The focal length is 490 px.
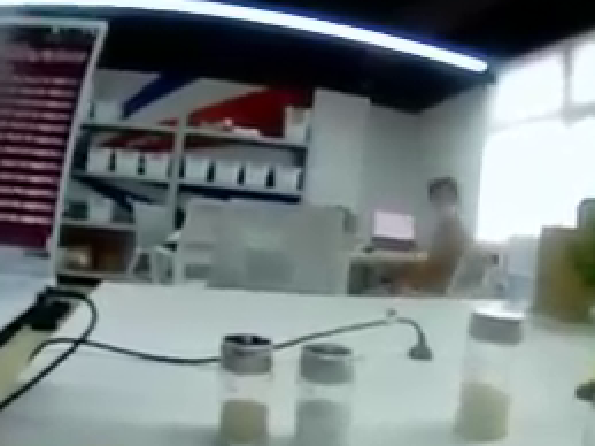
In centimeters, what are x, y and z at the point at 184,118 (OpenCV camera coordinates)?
(-127.7, -115.7, 518.4)

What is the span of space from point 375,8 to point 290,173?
7.110 ft

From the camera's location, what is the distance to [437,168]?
5273mm

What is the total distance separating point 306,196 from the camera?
5.429m

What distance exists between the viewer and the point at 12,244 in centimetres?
36.9

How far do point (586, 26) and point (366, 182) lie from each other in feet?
10.224

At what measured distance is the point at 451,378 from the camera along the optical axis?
1.985 feet

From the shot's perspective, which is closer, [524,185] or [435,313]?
[435,313]

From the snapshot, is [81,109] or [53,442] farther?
[81,109]

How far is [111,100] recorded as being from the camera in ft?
17.110

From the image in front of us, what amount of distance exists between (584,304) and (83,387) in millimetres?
1146

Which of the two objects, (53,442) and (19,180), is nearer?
(53,442)

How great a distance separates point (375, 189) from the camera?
18.395 feet

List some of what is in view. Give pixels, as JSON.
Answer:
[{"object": "cable", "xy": [419, 350]}]

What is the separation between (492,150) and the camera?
4.285m

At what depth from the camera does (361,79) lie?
5.604 metres

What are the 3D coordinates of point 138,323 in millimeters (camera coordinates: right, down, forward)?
(-276, 164, 780)

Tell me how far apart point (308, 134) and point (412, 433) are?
17.091 feet
